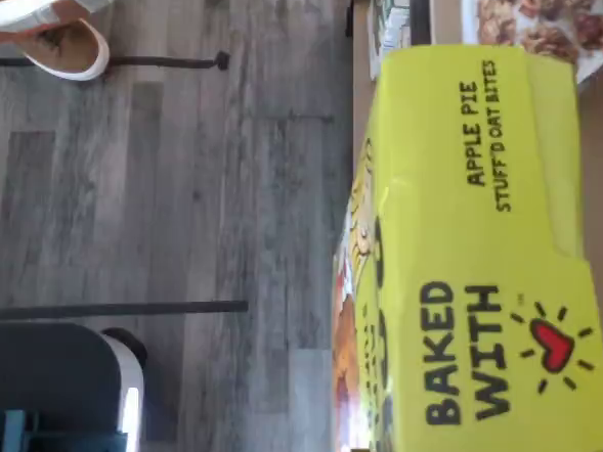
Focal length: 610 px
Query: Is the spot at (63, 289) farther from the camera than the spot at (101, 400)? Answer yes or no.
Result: Yes
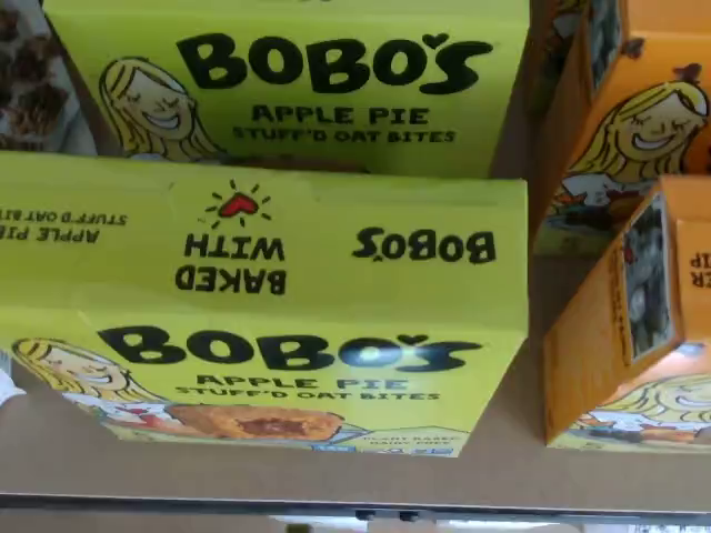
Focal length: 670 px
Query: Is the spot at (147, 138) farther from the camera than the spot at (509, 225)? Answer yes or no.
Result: Yes
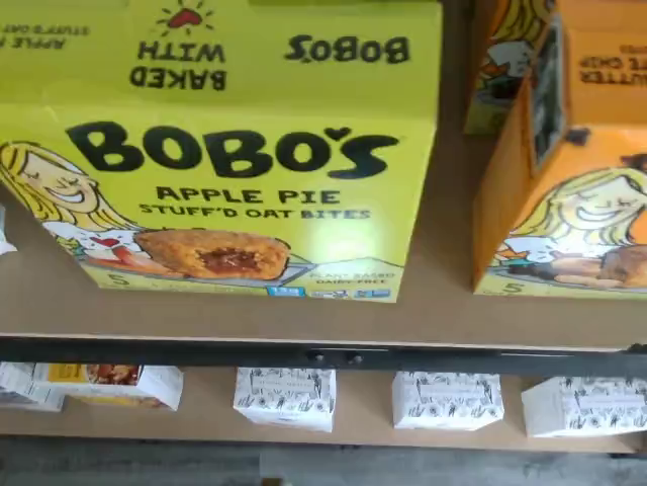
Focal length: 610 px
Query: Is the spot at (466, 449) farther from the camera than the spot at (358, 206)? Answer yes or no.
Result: Yes
